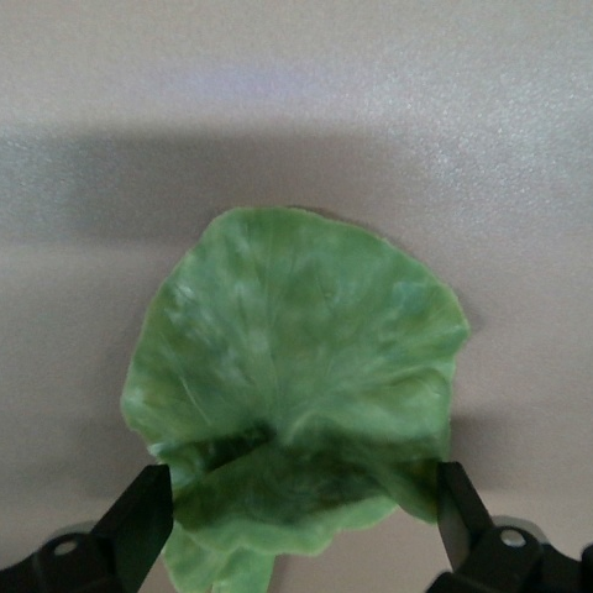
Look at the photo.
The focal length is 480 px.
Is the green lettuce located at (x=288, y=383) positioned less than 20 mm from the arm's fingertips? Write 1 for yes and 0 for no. 0
